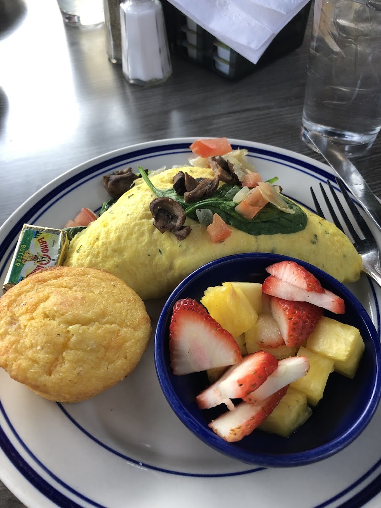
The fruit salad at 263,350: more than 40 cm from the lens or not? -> No.
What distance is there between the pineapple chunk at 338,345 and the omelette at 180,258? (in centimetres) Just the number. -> 10.8
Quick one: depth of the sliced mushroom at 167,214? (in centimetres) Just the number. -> 36.9
